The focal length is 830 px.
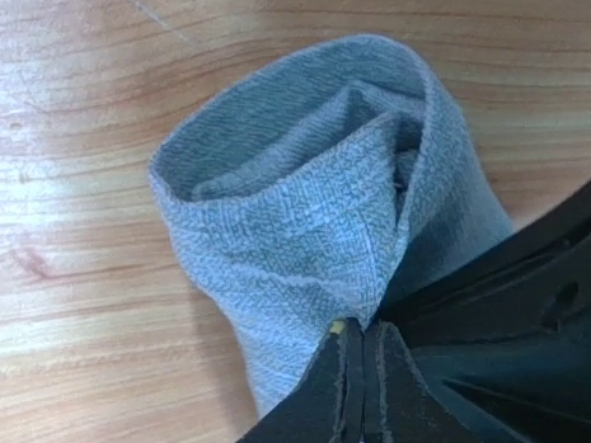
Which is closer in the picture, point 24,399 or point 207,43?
point 207,43

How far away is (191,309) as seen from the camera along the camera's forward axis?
204 mm

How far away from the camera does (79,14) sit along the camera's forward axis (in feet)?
0.569

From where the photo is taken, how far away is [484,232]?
0.541ft

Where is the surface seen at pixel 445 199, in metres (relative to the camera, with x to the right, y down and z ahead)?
(0.028, -0.004, 0.154)

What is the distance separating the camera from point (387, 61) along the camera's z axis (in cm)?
16.0

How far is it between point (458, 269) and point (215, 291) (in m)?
0.047

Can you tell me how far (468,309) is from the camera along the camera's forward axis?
0.146 m

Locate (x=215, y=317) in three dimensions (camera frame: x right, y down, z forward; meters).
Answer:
(-0.019, 0.024, 0.206)

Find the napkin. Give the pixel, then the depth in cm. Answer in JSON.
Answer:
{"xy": [338, 194], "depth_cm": 14.8}

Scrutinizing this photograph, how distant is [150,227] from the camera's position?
19.4 cm

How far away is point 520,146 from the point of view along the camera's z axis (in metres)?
0.202

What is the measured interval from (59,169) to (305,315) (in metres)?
0.067

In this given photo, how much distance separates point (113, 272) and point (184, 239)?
0.044 meters

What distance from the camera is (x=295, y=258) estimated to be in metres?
0.152

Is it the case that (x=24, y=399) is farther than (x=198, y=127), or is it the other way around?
(x=24, y=399)

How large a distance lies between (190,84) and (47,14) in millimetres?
31

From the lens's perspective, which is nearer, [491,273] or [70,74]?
[491,273]
